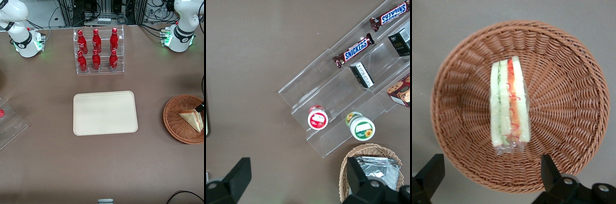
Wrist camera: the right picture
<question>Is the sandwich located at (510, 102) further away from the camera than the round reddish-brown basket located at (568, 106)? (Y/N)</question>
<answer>N.</answer>
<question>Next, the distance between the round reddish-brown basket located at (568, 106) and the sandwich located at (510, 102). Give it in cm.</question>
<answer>About 13.8 cm.</answer>
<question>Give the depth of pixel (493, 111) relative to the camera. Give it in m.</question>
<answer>About 0.220 m.</answer>
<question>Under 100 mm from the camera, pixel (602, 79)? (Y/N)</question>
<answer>N.</answer>
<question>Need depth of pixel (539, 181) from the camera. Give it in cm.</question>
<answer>About 30.0 cm.</answer>
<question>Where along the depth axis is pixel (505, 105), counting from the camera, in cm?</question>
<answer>About 22.2 cm.</answer>
